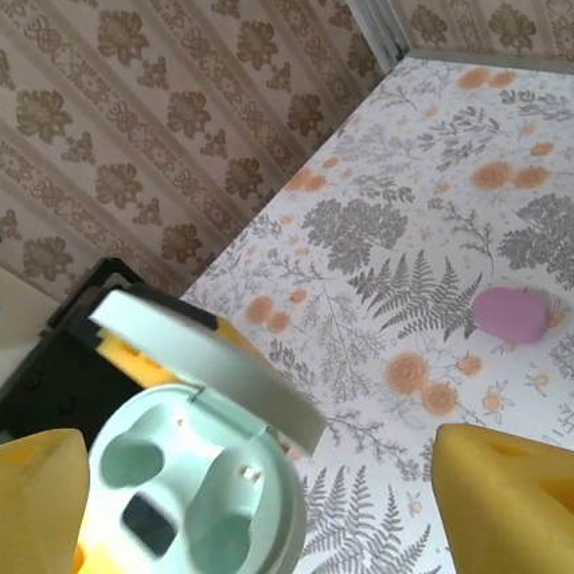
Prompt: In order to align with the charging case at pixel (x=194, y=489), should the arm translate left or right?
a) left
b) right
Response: a

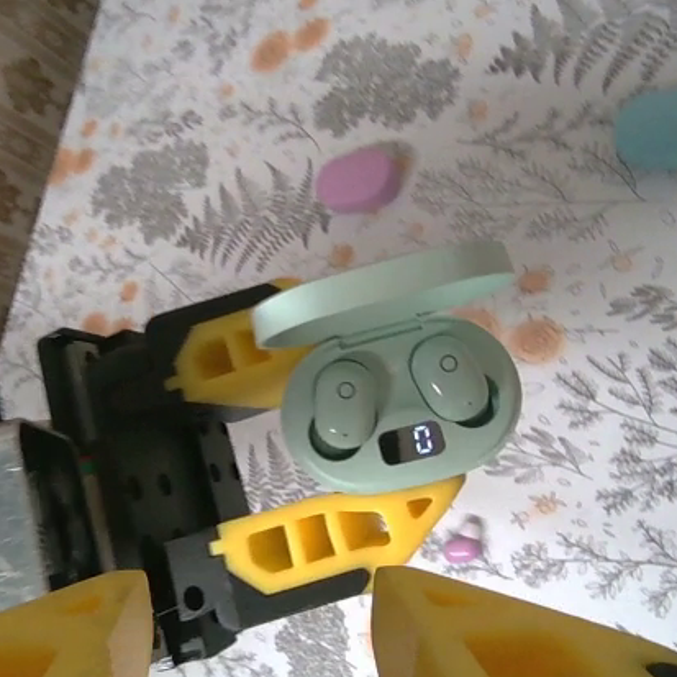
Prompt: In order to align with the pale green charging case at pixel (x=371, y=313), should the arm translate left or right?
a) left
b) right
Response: b

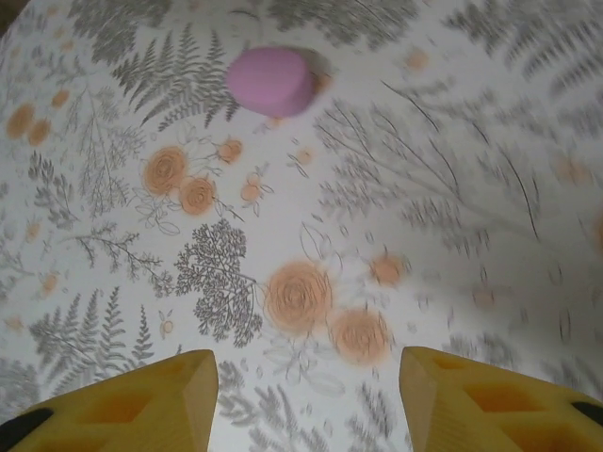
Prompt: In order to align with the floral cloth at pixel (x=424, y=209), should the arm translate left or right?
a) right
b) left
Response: a

